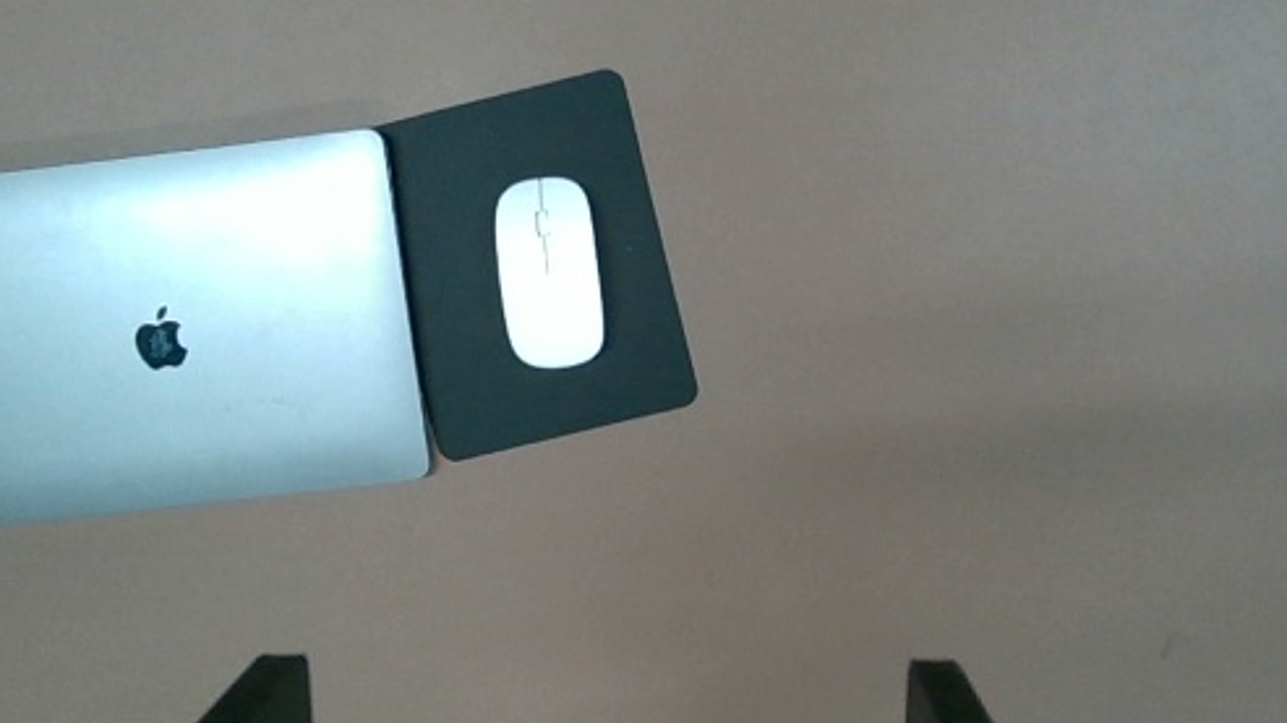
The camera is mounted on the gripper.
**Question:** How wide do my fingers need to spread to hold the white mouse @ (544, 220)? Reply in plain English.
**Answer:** The width across the white mouse @ (544, 220) works out to 5.9 centimetres.

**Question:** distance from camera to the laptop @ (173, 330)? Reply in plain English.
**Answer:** From the viewpoint of this photo, the laptop @ (173, 330) is 60.0 centimetres away.

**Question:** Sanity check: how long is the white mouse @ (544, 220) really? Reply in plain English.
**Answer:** End to end, the white mouse @ (544, 220) spans about 11.3 centimetres.

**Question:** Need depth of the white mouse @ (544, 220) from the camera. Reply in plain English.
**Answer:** The estimated depth of the white mouse @ (544, 220) from the camera is 59.6 centimetres.

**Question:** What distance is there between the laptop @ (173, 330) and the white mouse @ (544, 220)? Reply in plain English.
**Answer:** The distance separating the laptop @ (173, 330) and the white mouse @ (544, 220) is roughly 23.1 centimetres.

